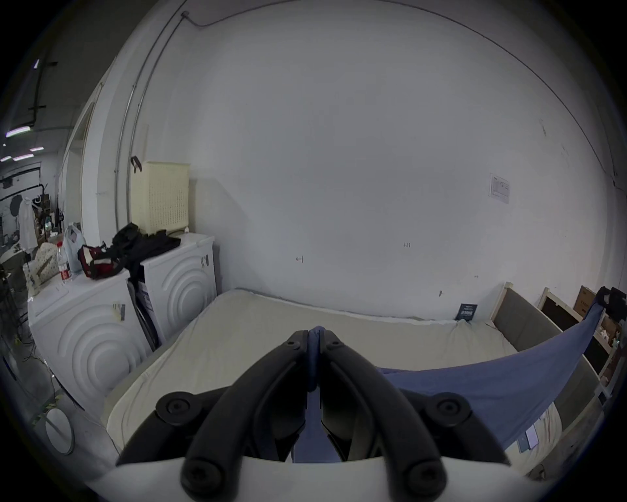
Operator: Let me know the depth of pixel (153, 231). Measure in centimetres. Leave out the unit.
Robot: 84.7
Operator: Let me know the depth of pixel (372, 258). Measure in centimetres. Leave out the unit.
Robot: 109.1
Operator: Let me know the depth of pixel (463, 241). Measure in centimetres. Leave out the unit.
Robot: 93.4
Operator: Let me know the depth of pixel (293, 112). Measure in centimetres. Leave out the unit.
Robot: 94.9
Operator: Let me know the depth of pixel (302, 313). Measure in centimetres. Leave out the unit.
Robot: 103.4
Operator: Let me know the depth of pixel (179, 382). Measure in centimetres. Leave out the unit.
Robot: 45.7
Operator: How far off is pixel (217, 193) from whoever took this picture (centimetres)? Leave out the unit.
Robot: 119.4
Operator: Now find how far pixel (293, 112) is from pixel (302, 313). Measure in centimetres. Leave out the unit.
Robot: 122.8
